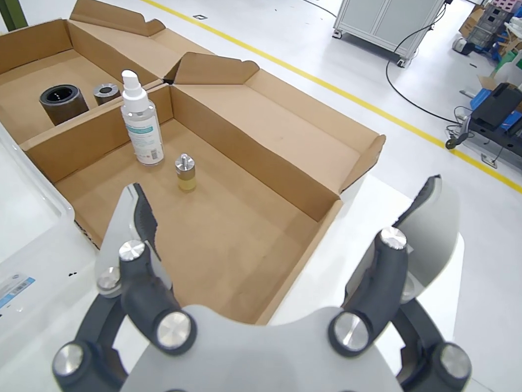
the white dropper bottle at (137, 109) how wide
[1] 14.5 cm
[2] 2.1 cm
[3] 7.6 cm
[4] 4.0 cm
4
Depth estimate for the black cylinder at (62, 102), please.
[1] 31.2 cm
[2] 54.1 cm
1
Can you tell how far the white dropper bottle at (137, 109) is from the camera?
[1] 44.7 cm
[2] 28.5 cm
2
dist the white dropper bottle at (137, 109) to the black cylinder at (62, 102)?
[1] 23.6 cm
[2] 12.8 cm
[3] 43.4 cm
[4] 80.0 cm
2
